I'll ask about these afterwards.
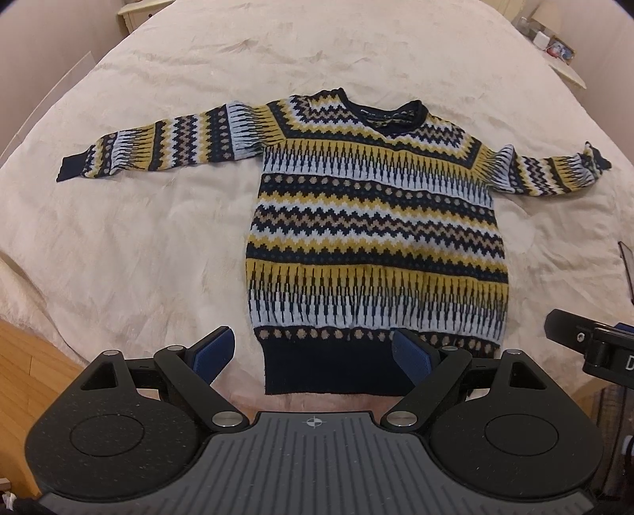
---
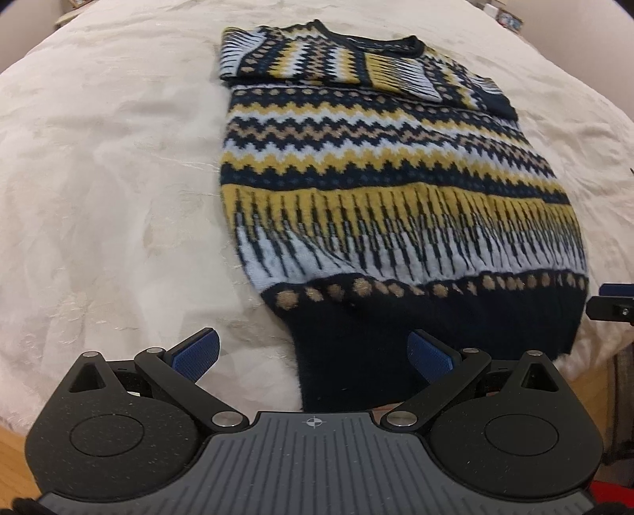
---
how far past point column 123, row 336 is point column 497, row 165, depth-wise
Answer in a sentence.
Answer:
Along the viewing axis, point column 497, row 165 lies beyond point column 123, row 336 by 4.3 in.
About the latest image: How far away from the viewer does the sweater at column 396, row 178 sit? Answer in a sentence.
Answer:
The camera is separated from the sweater at column 396, row 178 by 9.5 in.
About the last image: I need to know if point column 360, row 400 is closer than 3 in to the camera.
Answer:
No.
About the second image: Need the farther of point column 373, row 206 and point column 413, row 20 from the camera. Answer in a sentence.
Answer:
Ranking point column 373, row 206 and point column 413, row 20 by depth, the farther comes out as point column 413, row 20.
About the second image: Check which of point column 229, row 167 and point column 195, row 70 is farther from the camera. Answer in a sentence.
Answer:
Of point column 229, row 167 and point column 195, row 70, the more remote from the camera is point column 195, row 70.
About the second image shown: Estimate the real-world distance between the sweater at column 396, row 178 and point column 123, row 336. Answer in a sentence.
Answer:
The real-world distance between the sweater at column 396, row 178 and point column 123, row 336 is approximately 9.5 in.
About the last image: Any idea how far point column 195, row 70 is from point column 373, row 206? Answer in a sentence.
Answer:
A straight line from point column 195, row 70 to point column 373, row 206 would be 10.5 in long.
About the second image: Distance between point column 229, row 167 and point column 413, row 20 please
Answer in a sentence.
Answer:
The estimated distance from point column 413, row 20 to point column 229, row 167 is 26.2 in.
